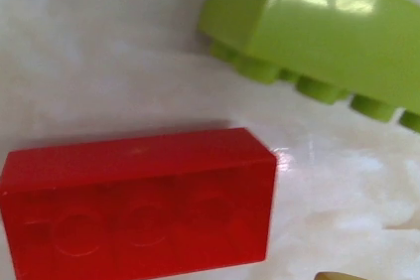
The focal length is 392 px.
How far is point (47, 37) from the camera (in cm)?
9.2
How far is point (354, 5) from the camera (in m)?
0.072
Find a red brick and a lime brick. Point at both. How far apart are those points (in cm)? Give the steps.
Red brick: pixel (139, 208), depth ≈ 9.2 cm
Lime brick: pixel (348, 36), depth ≈ 7.5 cm
Gap in the image plane ≈ 5.5 cm
Depth gap = 9.2 - 7.5 = 1.7 cm
Total distance = √(gap in the image plane² + depth gap²) = √(5.5² + 1.7²) = 5.8 cm
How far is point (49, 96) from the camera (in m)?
0.098
